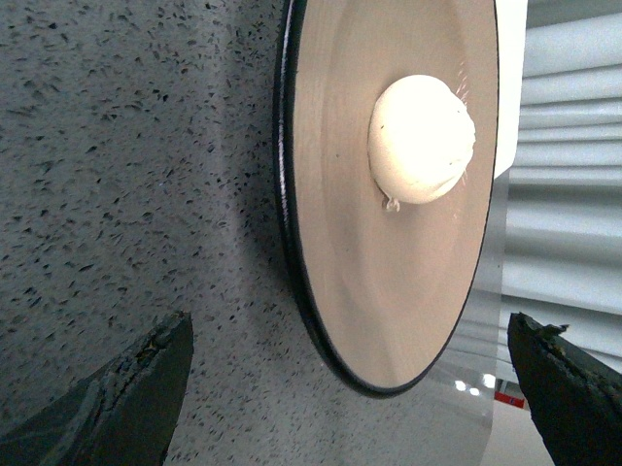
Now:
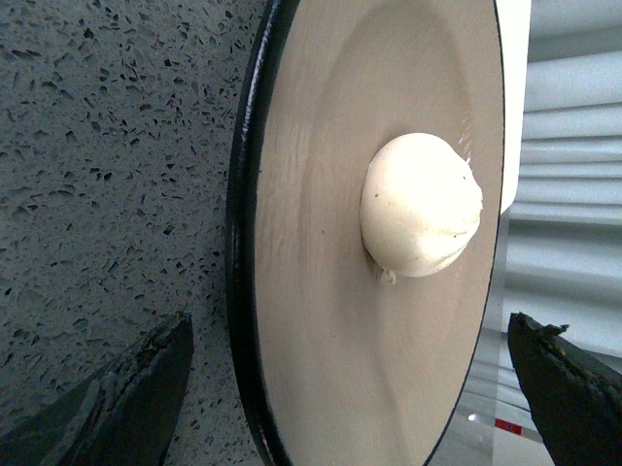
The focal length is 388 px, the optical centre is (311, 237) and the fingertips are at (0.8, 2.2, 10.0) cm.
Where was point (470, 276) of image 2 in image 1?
[467, 218]
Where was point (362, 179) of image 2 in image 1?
[369, 116]
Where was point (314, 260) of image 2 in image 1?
[330, 181]
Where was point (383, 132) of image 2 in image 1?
[387, 75]
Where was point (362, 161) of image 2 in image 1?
[369, 100]
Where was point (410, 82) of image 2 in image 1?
[411, 32]
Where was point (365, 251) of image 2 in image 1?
[373, 180]
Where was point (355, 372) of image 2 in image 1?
[364, 284]
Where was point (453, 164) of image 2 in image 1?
[448, 100]
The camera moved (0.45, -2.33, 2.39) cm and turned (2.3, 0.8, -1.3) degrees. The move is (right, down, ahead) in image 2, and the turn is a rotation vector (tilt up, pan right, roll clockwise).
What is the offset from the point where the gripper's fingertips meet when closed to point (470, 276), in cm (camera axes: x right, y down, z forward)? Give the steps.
In image 1: (467, 218)
Lens distortion: small
Corrected for the turn = (467, 218) rotated by (-2.3, -0.8, 1.3) degrees = (461, 237)
Shift in y = 237 - 276 = -39 px
Pixels from centre = 237 - 237 = 0 px
Depth = (focal length * move down - pixels from centre * move ahead) / shift = (388 * (-2.33) - 0 * 2.39) / (-39) = (-904.04 - 0) / (-39) = -904.04 / (-39) = 23.2 cm
Right of the camera = (x - centre x) * depth / focal length = (470 - 311) * 23.2 / 388 = 9.5 cm
Down from the camera = (y - centre y) * depth / focal length = (276 - 237) * 23.2 / 388 = 2.3 cm
From the fingertips = (right, down, depth) - fingertips = (9.5, 2.3, 23.2) - (0.8, 2.2, 10.0) = (8.7, 0.1, 13.2) cm
Between the fingers? no
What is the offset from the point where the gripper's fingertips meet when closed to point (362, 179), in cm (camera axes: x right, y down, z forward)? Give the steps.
In image 1: (369, 116)
Lens distortion: small
Corrected for the turn = (369, 116) rotated by (-2.3, -0.8, 1.3) degrees = (365, 134)
Shift in y = 134 - 179 = -45 px
Pixels from centre = 134 - 237 = -103 px
Depth = (focal length * move down - pixels from centre * move ahead) / shift = (388 * (-2.33) - (-103) * 2.39) / (-45) = (-904.04 - (-246.17)) / (-45) = -657.87 / (-45) = 14.6 cm
Right of the camera = (x - centre x) * depth / focal length = (362 - 311) * 14.6 / 388 = 1.9 cm
Down from the camera = (y - centre y) * depth / focal length = (179 - 237) * 14.6 / 388 = -2.2 cm
From the fingertips = (right, down, depth) - fingertips = (1.9, -2.2, 14.6) - (0.8, 2.2, 10.0) = (1.1, -4.4, 4.6) cm
Between the fingers? no
